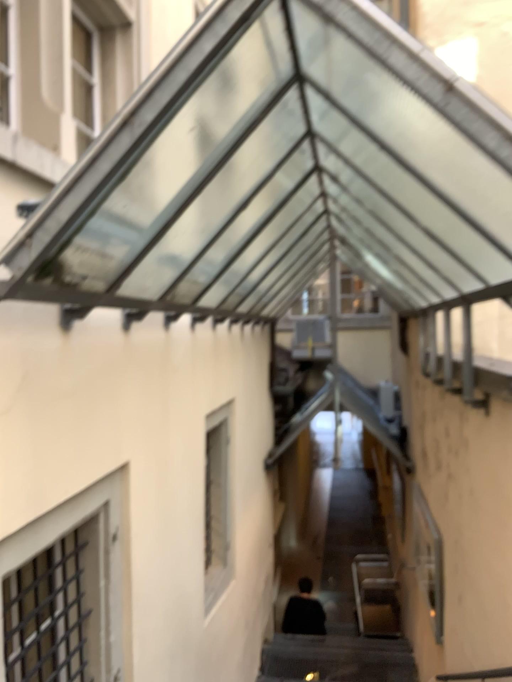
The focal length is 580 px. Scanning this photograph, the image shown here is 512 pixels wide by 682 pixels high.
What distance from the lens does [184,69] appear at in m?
1.52

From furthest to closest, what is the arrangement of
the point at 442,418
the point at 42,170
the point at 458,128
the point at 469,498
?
the point at 442,418 → the point at 469,498 → the point at 42,170 → the point at 458,128

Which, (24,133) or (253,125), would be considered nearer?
(253,125)

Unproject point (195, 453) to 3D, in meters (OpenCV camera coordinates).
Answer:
(-0.44, 0.80, 4.06)

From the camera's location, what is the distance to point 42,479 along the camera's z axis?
2.05m

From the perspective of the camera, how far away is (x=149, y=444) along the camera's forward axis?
3139mm

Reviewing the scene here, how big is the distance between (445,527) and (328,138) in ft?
10.3

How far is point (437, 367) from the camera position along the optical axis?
169 inches

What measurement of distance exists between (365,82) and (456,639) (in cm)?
386

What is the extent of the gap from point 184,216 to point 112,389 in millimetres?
882

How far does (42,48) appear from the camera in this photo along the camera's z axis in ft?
7.63

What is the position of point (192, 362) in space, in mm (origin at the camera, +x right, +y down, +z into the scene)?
(-452, 162, 4008)

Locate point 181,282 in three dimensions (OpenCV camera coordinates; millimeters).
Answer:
(-380, -285, 2896)

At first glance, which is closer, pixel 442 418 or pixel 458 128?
pixel 458 128

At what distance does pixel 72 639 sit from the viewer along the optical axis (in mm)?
2584

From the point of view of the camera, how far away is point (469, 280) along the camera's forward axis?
9.39ft

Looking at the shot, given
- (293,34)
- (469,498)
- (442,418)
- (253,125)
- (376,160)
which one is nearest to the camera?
(293,34)

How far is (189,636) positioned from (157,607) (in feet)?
2.71

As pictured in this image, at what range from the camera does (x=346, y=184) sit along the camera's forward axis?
2840mm

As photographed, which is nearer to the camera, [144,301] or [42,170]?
[42,170]

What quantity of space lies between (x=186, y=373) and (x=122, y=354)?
3.73ft

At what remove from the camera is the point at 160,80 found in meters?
1.50

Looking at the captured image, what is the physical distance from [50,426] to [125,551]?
1.07m
